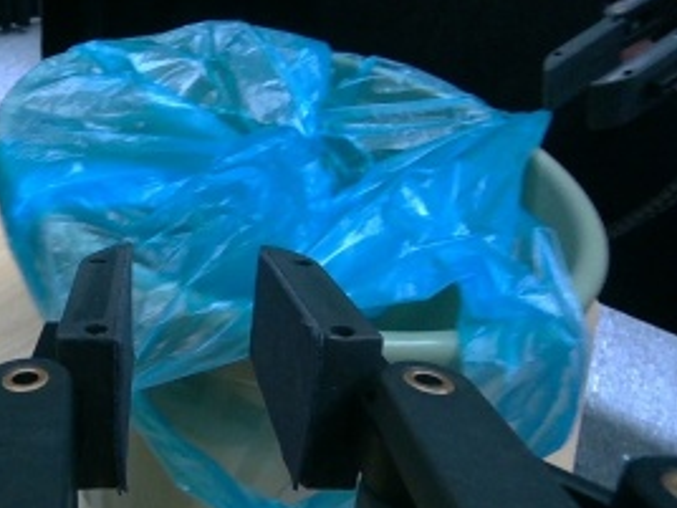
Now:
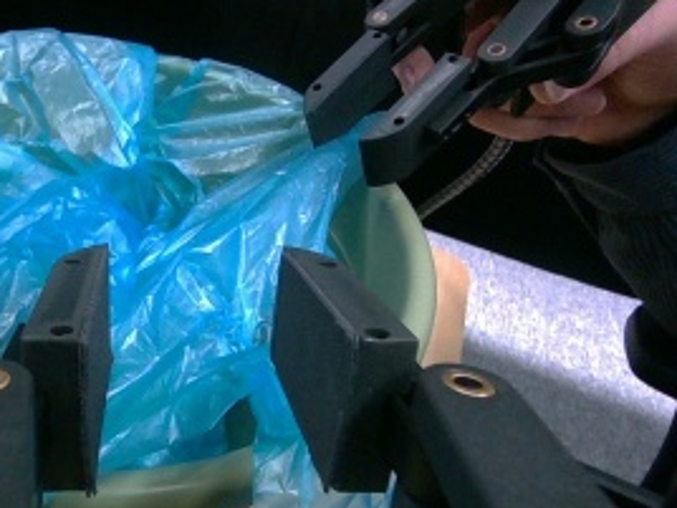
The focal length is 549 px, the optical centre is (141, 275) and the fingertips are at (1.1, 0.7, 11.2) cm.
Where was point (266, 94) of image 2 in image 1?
[430, 89]
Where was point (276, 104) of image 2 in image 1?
[440, 98]
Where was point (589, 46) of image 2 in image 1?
out of view
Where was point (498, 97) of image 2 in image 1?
out of view
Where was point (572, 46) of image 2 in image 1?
out of view
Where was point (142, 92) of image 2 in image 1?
[320, 77]
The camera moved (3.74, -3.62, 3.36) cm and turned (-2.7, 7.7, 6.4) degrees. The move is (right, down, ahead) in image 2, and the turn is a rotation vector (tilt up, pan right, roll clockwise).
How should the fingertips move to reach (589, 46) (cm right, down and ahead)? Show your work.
Same point in image 1: out of view, so can't triangulate
Depth by eye: about 15.8 cm
Right of the camera = (x - centre x) * depth / focal length = (589 - 141) * 15.8 / 549 = 12.9 cm
Down from the camera = (y - centre y) * depth / focal length = (46 - 275) * 15.8 / 549 = -6.6 cm
From the fingertips = (right, down, depth) - fingertips = (12.9, -6.6, 15.8) - (1.1, 0.7, 11.2) = (11.8, -7.3, 4.6) cm
Between the fingers? no
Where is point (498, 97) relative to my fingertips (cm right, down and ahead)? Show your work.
Same point in image 1: out of view, so can't triangulate
Depth by eye: about 17.5 cm
Right of the camera = (x - centre x) * depth / focal length = (498 - 141) * 17.5 / 549 = 11.4 cm
Down from the camera = (y - centre y) * depth / focal length = (97 - 275) * 17.5 / 549 = -5.7 cm
From the fingertips = (right, down, depth) - fingertips = (11.4, -5.7, 17.5) - (1.1, 0.7, 11.2) = (10.3, -6.4, 6.3) cm
Between the fingers? no
